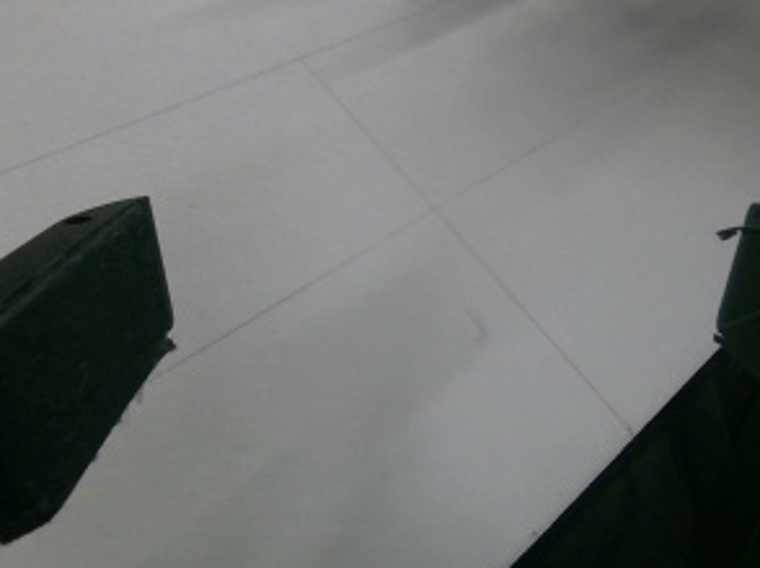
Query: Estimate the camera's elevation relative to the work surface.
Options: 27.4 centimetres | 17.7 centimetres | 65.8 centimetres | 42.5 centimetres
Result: 17.7 centimetres
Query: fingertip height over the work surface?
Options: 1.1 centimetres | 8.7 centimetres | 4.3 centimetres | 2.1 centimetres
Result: 8.7 centimetres
